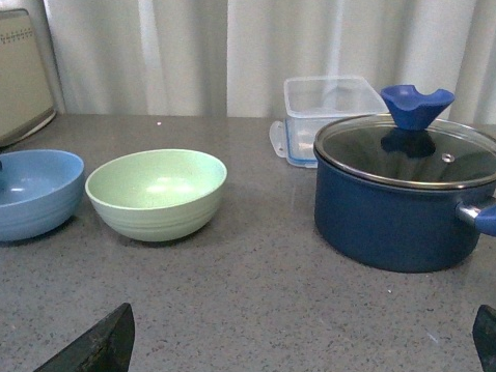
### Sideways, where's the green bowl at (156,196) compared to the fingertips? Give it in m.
left by 0.126 m

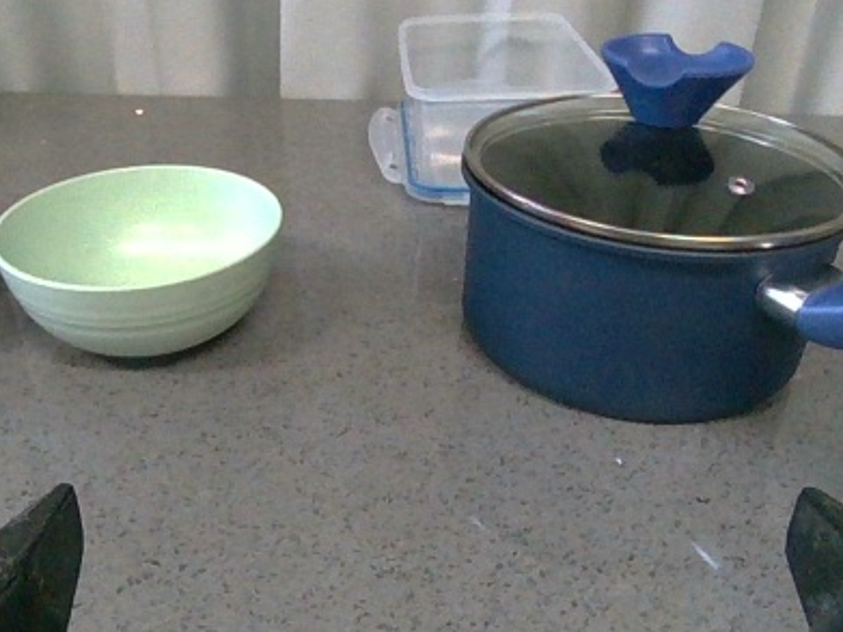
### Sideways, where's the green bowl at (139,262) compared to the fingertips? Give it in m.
left by 0.120 m

